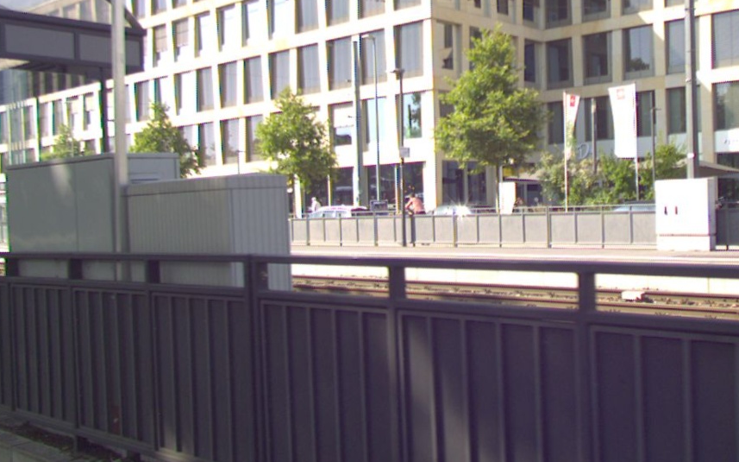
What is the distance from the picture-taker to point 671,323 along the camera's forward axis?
10014 millimetres

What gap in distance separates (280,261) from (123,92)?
1305mm

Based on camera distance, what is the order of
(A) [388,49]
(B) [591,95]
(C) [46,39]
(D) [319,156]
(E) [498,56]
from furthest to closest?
(B) [591,95] → (A) [388,49] → (D) [319,156] → (E) [498,56] → (C) [46,39]

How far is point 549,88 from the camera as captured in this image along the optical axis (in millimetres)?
53127

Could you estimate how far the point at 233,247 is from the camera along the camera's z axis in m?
3.34

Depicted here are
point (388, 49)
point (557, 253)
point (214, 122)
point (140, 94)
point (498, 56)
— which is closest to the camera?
point (557, 253)

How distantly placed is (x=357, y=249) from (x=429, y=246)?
30cm

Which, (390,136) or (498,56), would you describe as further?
(390,136)

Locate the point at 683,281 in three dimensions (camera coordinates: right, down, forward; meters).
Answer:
(4.88, 0.77, 13.07)

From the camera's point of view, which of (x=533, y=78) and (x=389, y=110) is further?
(x=533, y=78)

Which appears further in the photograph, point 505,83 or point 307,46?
point 307,46

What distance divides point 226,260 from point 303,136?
4012cm

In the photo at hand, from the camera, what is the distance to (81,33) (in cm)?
667

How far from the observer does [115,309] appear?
9.85 meters

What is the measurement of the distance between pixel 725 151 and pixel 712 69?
14.4ft

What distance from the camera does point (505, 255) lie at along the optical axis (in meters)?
2.37

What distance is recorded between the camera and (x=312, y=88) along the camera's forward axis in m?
52.4

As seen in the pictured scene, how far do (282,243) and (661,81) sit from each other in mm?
47837

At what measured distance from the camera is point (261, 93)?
183 feet

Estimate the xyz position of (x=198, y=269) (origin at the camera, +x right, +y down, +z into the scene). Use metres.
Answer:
(-0.70, 0.15, 3.61)

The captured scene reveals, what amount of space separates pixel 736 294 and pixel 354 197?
39.0 metres

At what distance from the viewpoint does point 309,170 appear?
1682 inches

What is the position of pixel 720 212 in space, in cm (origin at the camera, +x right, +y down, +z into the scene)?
(709, -36, 1690)
